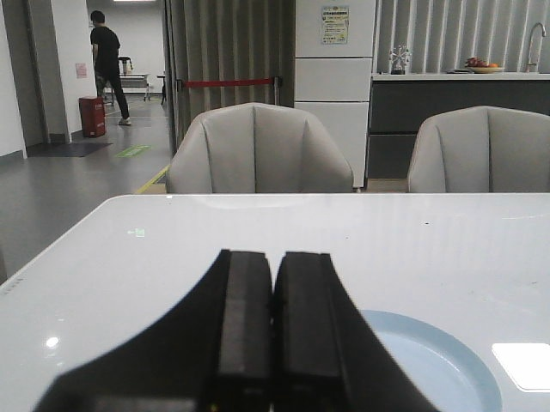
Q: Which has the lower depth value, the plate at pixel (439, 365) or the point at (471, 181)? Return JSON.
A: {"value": "plate at pixel (439, 365)"}
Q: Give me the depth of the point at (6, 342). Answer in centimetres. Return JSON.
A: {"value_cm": 42.8}
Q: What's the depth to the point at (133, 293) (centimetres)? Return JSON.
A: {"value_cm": 52.2}
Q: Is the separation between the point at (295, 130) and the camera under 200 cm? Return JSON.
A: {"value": true}
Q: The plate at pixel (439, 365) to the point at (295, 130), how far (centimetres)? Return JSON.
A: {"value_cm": 86.5}
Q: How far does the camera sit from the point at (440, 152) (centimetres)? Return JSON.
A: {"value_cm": 108.7}
